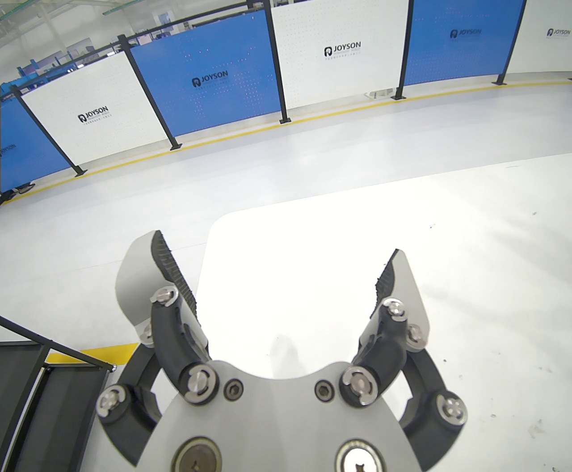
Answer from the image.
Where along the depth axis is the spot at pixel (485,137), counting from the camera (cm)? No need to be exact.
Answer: Its depth is about 175 centimetres.
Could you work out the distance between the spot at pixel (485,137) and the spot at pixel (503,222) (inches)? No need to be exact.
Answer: Looks like 88 inches.
